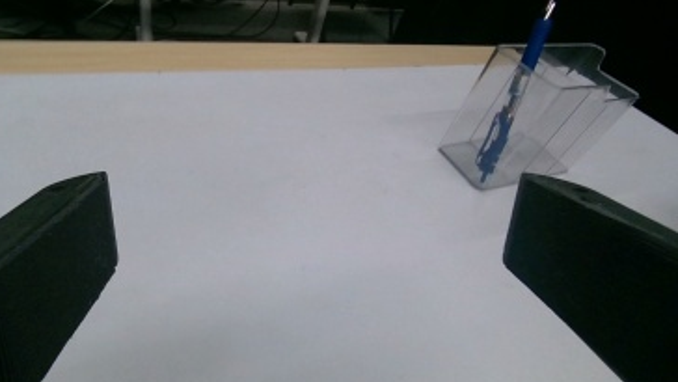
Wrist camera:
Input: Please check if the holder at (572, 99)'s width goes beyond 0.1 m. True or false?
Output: True.
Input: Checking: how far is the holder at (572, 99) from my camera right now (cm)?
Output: 29.1 cm.
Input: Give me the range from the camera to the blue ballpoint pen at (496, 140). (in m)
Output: 0.326 m.
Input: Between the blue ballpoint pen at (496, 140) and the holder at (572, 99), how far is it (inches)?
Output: 2.3 in.
